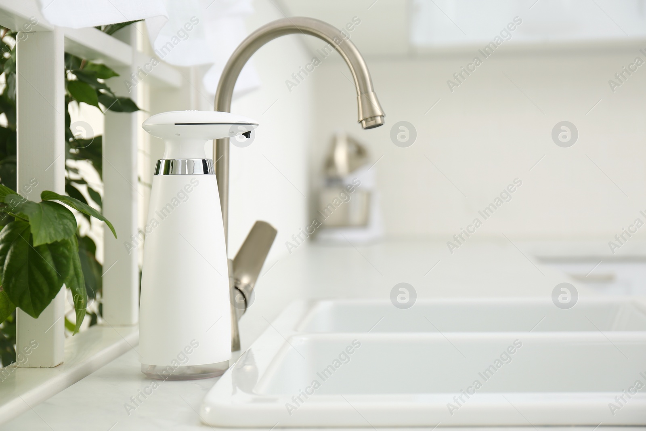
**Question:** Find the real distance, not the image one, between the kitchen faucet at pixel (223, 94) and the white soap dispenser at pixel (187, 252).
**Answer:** The distance is about 8.1 in.

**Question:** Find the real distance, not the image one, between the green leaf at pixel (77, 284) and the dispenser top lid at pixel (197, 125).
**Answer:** The distance is about 7.3 in.

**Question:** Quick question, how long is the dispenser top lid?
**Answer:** Maybe 4.3 in.

